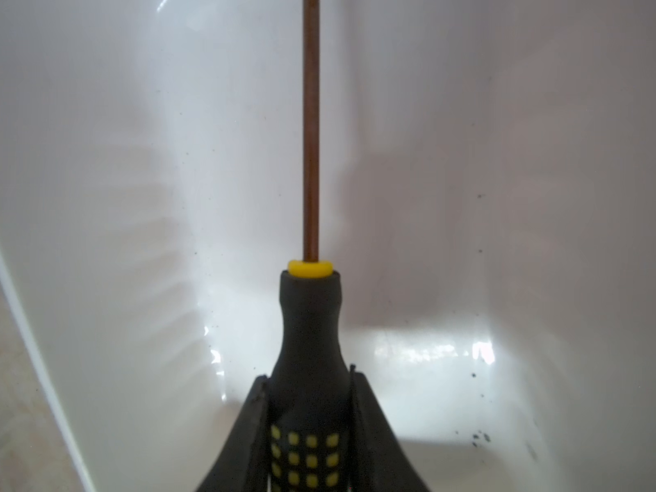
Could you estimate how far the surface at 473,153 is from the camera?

92 millimetres

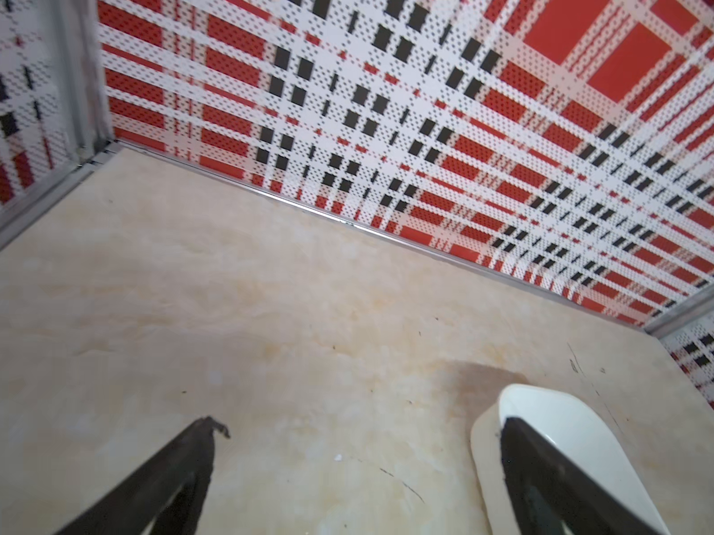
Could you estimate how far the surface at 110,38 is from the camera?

370 millimetres

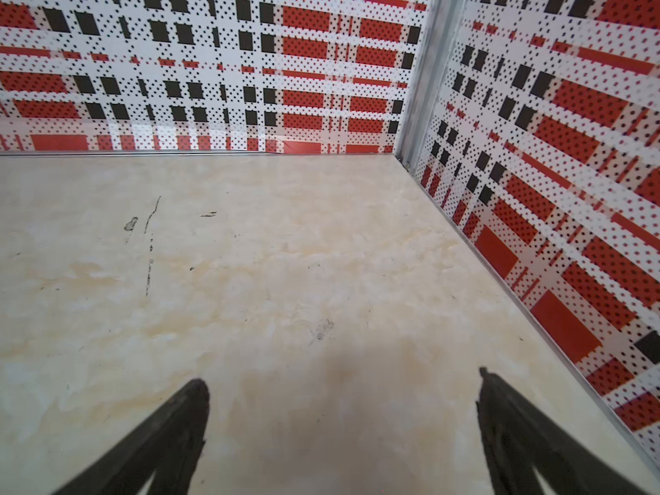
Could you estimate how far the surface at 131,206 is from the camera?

358 millimetres

